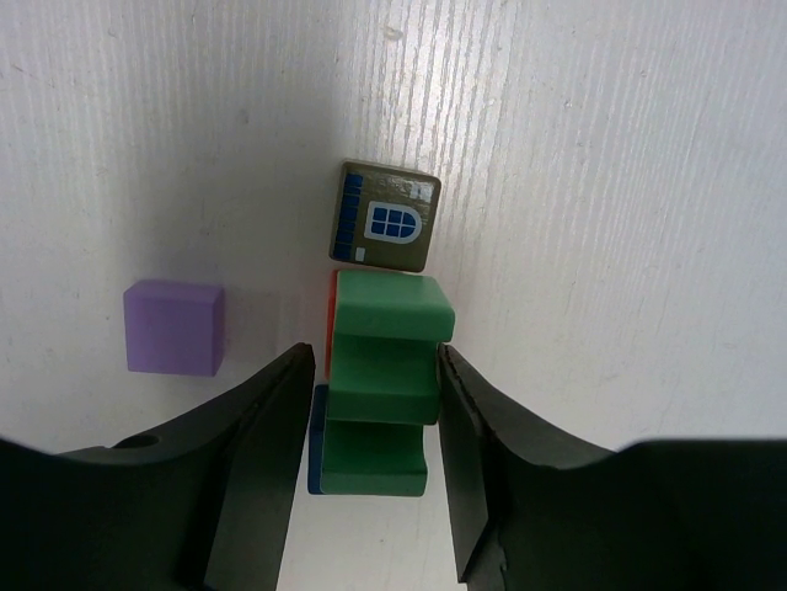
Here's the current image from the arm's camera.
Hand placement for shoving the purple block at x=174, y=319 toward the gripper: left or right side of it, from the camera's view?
left

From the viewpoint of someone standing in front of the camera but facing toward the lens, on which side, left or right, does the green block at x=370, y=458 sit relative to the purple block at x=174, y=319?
left

